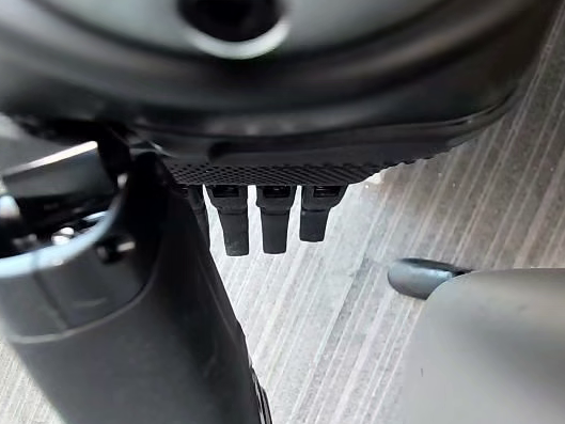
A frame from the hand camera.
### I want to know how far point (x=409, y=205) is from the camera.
Approx. 0.541 m

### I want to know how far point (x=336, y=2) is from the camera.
Approx. 0.046 m

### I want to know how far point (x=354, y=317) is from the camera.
Approx. 0.549 m

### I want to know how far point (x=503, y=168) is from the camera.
Approx. 0.528 m

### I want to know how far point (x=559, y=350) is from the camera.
Approx. 0.159 m

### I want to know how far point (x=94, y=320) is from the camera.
Approx. 0.051 m

